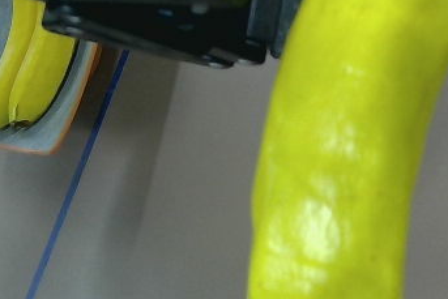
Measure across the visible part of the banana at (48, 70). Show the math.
Physical span ≈ 4.0 cm
Endpoints: (23, 62), (65, 75)
Span in pixels = sqrt((65 - 23)^2 + (75 - 62)^2) = 44 px
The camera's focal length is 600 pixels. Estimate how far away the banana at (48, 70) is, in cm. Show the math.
Distance from the camera = focal length * physical span / span in pixels = 600 * 4.0 / 44 = 54.5 cm
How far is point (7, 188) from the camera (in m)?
0.62
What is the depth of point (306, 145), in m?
0.11
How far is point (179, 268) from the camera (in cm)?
47.1
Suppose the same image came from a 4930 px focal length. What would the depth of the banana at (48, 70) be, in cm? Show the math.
Distance from the camera = focal length * physical span / span in pixels = 4930 * 4.0 / 44 = 448.2 cm
